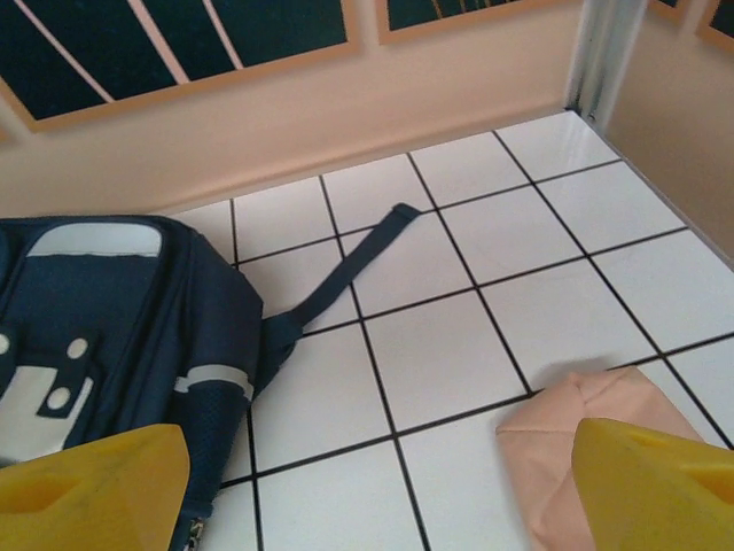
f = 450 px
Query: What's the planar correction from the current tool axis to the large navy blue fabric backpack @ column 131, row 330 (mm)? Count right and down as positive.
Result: -163, 94
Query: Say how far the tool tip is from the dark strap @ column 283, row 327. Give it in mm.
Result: 269
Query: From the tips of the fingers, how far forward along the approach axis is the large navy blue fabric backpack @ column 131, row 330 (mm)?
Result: 190
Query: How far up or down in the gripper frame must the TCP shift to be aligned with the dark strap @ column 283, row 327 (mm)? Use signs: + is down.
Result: 119
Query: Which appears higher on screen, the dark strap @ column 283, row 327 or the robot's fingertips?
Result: the dark strap @ column 283, row 327
